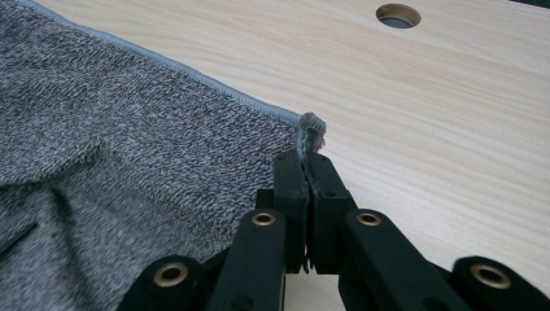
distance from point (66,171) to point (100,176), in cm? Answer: 2.4 cm.
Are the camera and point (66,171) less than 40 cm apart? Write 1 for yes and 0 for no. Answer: 1
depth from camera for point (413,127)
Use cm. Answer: 23.7 cm.
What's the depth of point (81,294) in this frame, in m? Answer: 0.163 m.
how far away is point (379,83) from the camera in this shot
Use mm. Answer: 264 mm.
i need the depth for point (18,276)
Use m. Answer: 0.169 m.
